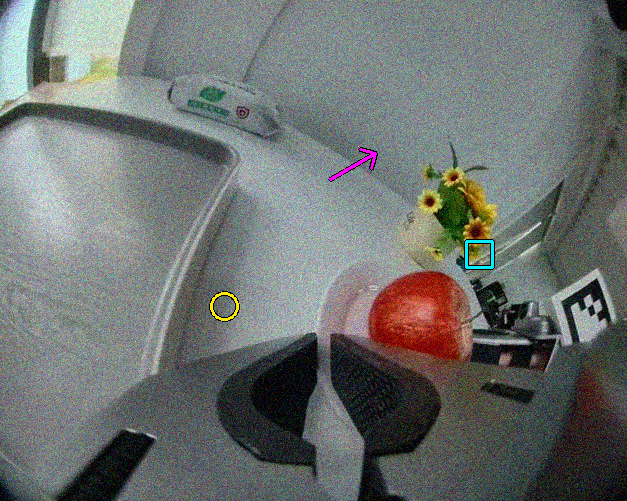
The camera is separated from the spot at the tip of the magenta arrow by 20.5 inches.
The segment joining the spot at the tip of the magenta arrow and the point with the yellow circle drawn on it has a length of 24.3 inches.
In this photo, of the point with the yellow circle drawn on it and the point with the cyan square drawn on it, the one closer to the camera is the point with the yellow circle drawn on it.
